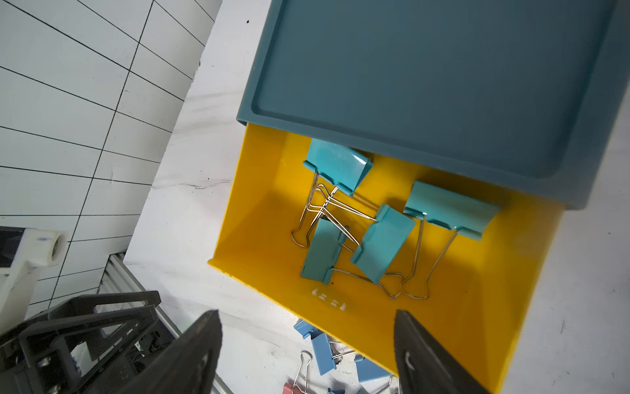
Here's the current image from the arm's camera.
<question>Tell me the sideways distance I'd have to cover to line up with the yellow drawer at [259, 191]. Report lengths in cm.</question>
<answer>left: 4.6</answer>
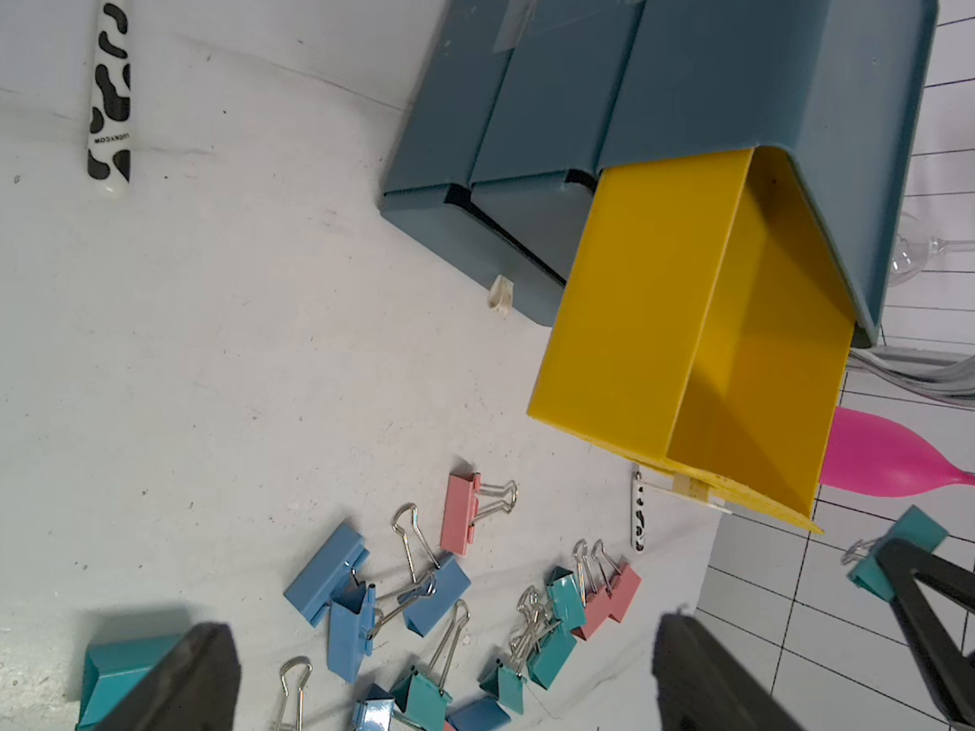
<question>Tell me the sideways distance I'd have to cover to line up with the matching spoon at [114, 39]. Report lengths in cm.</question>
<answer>left: 13.3</answer>
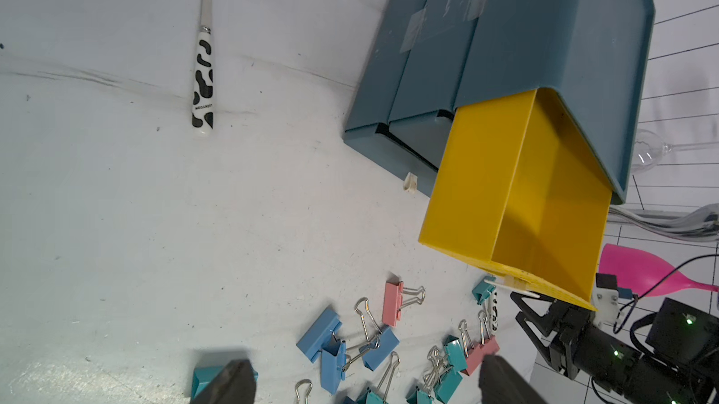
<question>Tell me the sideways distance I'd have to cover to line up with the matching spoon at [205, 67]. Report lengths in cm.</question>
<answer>left: 12.8</answer>
